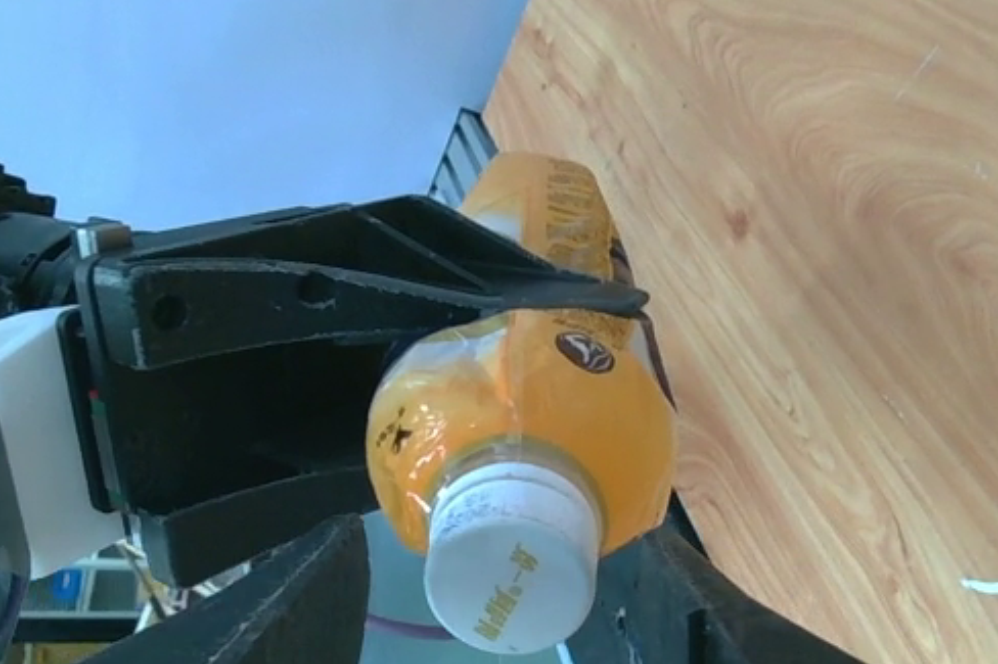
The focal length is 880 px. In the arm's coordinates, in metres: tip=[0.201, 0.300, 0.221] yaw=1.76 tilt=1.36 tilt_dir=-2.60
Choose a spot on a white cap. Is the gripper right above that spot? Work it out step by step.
White cap: pixel (510, 550)
Where the gripper would land: (500, 536)
Offset right in the image: about 0.003 m
Offset up in the image: about -0.003 m
Image right, in the arm's axes = (cos(yaw), sin(yaw)) = (cos(1.76), sin(1.76)) = (-0.188, 0.982)
Image up, in the arm's axes = (-sin(yaw), cos(yaw)) = (-0.982, -0.188)
Move = offset right * image right + offset up * image up = 0.003 * (-0.188, 0.982) + (-0.003) * (-0.982, -0.188) = (0.002, 0.004) m
Target = tip + move = (0.201, 0.300) + (0.002, 0.004) = (0.203, 0.304) m
Length of the move = sqrt(0.002^2 + 0.004^2) = 0.004 m
Lined up (within 0.02 m)? 0.004 < 0.02, so yes
